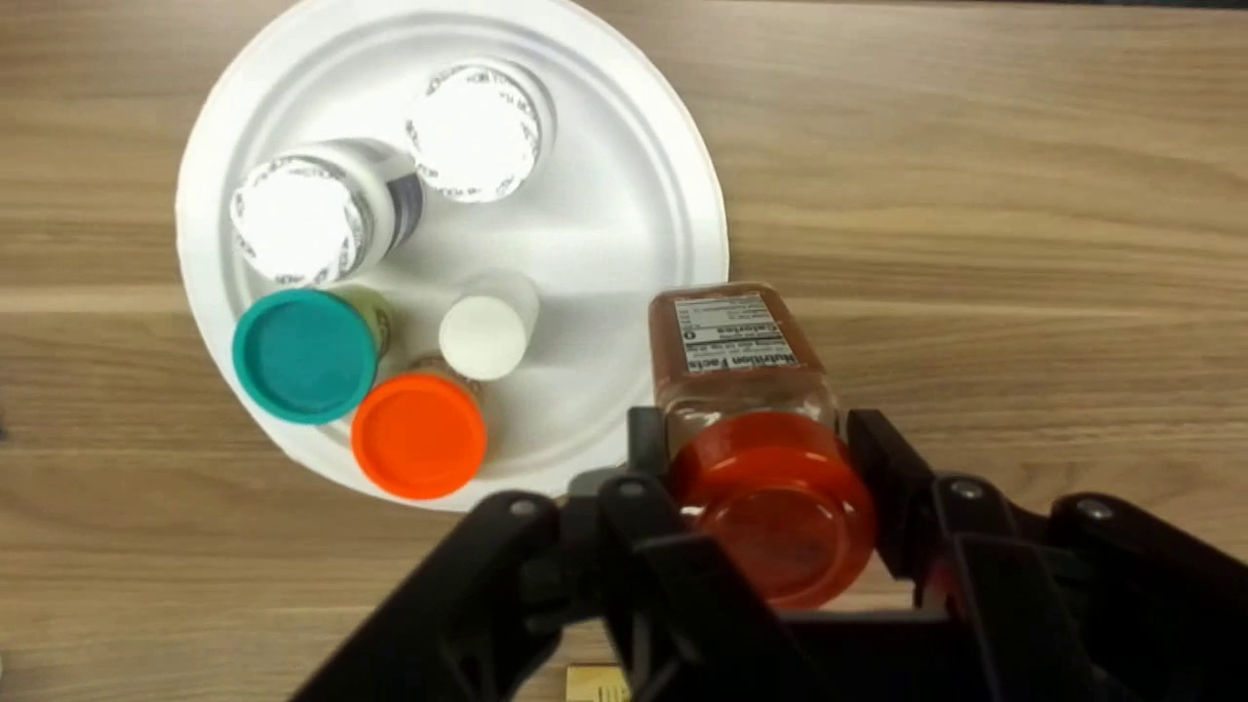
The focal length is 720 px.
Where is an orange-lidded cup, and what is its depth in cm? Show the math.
Pixel: (418, 435)
Opposite edges: (356, 458), (482, 416)
Apparent span = √((482 − 356)² + (458 − 416)²) = 133 px
Actual span ≈ 5.1 cm
Depth = focal length × actual span ÷ apparent span = 720 × 5.1 ÷ 133 = 27.6 cm
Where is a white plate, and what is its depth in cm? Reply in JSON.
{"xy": [624, 204], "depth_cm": 30.3}
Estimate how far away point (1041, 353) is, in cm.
34.0
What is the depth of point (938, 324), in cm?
33.2
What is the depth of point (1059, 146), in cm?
30.9
